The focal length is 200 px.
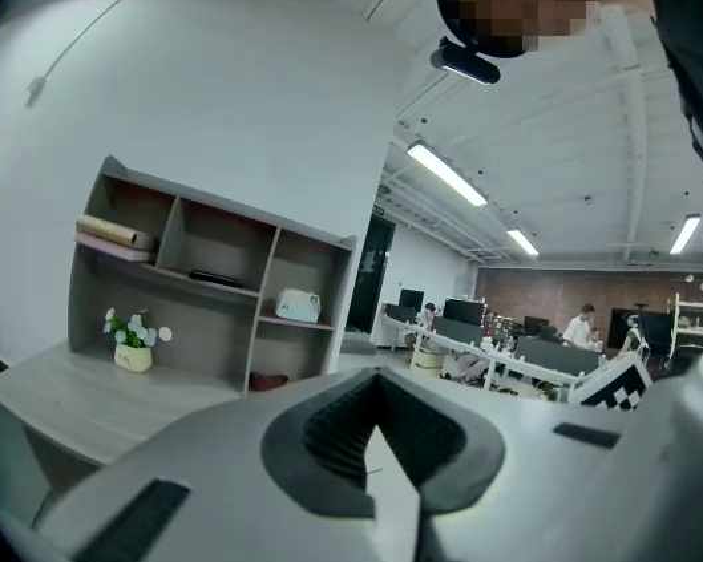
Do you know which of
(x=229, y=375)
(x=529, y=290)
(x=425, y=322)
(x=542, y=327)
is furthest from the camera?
(x=529, y=290)

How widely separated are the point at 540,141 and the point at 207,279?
2.609 metres

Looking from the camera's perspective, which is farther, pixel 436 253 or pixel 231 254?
pixel 436 253

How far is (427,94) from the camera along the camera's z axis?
124.2 centimetres

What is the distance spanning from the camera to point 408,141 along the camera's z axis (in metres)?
1.762

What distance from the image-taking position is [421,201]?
2.992m

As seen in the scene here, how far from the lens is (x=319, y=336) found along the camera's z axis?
0.737 meters

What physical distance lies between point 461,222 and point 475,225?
0.328m

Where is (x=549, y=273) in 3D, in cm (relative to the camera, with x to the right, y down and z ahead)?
(450.5, -15.2, 332.4)

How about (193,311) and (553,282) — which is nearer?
(193,311)

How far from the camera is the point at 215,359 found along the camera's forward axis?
60.6 cm

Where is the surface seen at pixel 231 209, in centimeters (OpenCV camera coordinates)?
(-33.9, -19.7, 50.8)

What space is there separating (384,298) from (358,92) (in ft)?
11.162

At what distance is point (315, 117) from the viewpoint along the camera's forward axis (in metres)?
0.677

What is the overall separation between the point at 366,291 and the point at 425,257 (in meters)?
1.550

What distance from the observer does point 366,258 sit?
413.1cm

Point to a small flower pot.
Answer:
(133, 339)

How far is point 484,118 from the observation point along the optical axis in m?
1.248
